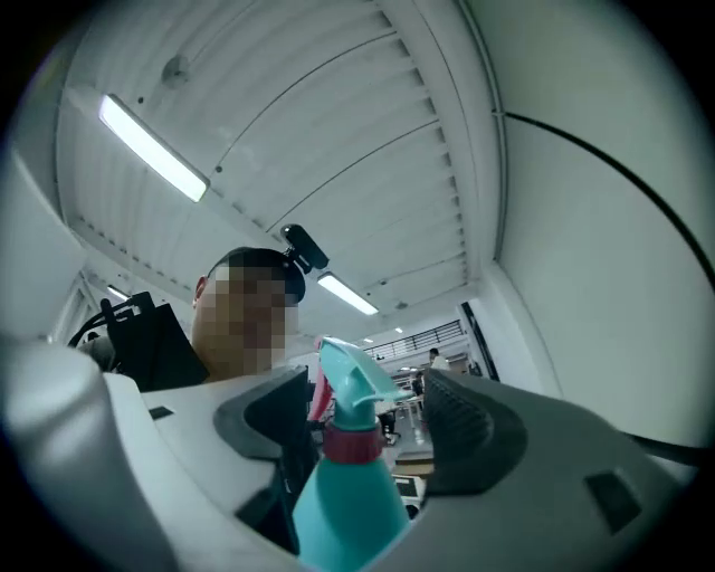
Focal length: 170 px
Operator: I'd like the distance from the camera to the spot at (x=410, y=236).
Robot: 1.88 meters.
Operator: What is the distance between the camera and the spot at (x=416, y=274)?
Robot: 2.48 meters.
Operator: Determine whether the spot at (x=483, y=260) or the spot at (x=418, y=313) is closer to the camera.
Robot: The spot at (x=483, y=260).
